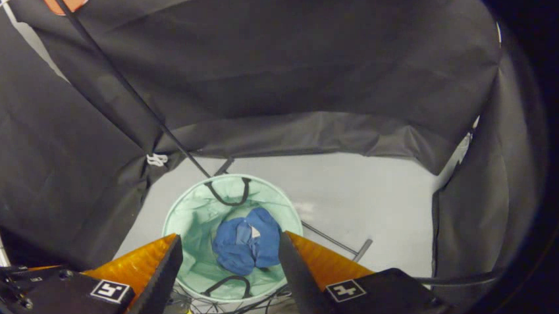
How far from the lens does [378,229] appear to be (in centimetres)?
71.4

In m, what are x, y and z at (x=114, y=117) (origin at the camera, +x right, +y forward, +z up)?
(-0.745, 0.731, 0.213)

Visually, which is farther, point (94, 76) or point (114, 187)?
point (114, 187)

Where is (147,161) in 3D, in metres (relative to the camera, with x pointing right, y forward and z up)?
(-0.692, 0.951, -0.030)

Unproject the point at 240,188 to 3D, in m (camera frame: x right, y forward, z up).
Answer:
(-0.095, 0.511, -0.090)

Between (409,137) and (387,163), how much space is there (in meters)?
0.170

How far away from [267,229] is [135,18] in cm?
82.9

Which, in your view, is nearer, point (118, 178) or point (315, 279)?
point (315, 279)

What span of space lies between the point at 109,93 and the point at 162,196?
678 mm

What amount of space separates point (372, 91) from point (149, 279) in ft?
2.947

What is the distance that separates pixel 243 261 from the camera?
56.4cm

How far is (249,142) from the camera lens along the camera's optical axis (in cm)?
98.9

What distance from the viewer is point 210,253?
590 millimetres

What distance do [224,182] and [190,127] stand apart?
0.553m

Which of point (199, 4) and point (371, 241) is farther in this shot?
point (371, 241)

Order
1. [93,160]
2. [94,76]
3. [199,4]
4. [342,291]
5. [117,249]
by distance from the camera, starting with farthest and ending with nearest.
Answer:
1. [117,249]
2. [93,160]
3. [94,76]
4. [199,4]
5. [342,291]

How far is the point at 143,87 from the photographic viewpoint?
0.634 metres

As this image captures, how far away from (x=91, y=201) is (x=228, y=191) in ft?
2.978

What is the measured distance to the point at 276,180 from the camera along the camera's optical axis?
94.0 cm

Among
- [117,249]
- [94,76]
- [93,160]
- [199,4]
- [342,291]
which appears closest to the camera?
[342,291]

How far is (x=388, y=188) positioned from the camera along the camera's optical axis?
0.797 meters

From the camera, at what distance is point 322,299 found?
7.2 cm

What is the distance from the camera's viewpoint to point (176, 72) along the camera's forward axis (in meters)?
0.596
